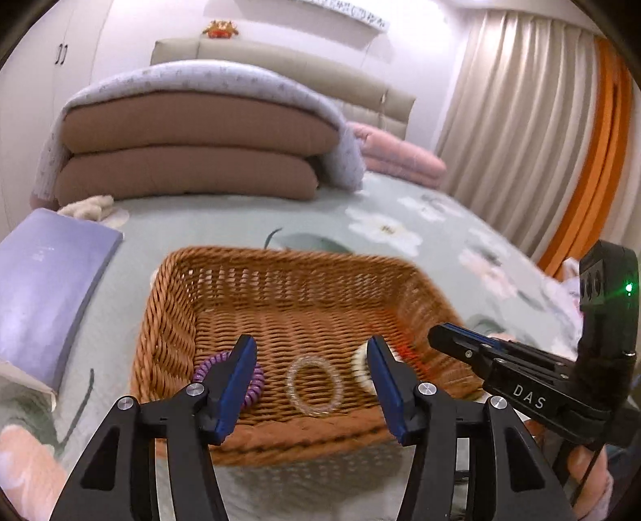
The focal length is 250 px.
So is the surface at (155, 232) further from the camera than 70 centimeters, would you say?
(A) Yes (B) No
(B) No

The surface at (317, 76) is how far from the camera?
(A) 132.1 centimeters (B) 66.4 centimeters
(A) 132.1 centimeters

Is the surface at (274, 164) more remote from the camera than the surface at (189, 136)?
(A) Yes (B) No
(A) Yes

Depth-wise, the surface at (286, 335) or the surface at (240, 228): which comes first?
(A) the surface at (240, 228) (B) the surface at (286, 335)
(B) the surface at (286, 335)

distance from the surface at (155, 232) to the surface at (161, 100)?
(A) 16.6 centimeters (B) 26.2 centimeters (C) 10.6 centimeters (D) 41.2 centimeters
(B) 26.2 centimeters

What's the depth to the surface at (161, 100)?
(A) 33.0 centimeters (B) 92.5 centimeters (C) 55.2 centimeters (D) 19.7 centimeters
(A) 33.0 centimeters

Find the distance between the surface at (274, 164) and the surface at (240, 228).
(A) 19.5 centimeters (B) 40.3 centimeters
(A) 19.5 centimeters

